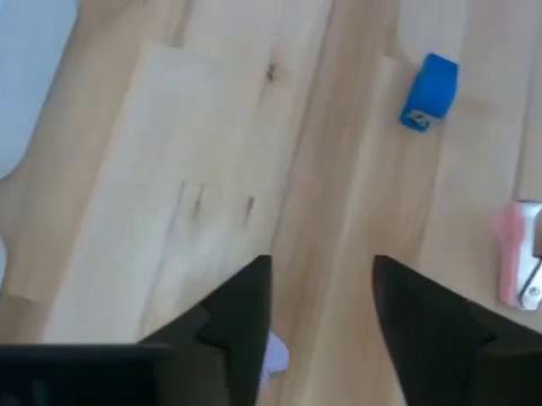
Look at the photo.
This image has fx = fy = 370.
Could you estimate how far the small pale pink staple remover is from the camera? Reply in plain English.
The small pale pink staple remover is at a depth of 18.0 centimetres.
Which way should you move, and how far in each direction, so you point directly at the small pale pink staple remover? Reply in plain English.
To aim the arm at the small pale pink staple remover, jog it 10.9 centimetres to the right and 3.8 centimetres down.
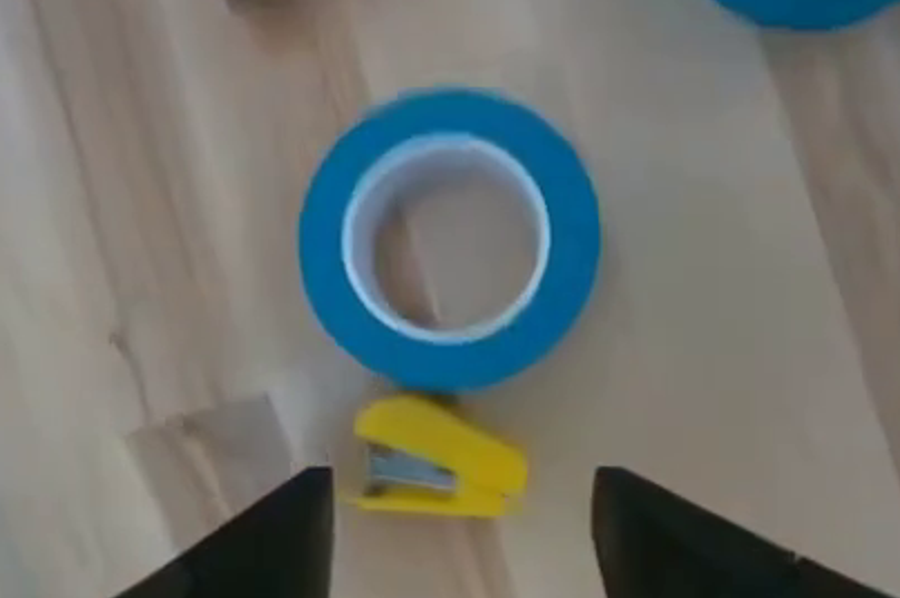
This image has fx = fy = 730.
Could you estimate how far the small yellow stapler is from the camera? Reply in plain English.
The small yellow stapler is at a depth of 15.5 centimetres.
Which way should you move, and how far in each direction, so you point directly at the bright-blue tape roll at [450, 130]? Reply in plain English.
To aim the arm at the bright-blue tape roll at [450, 130], jog it 0.1 centimetres to the left and 5.1 centimetres up.
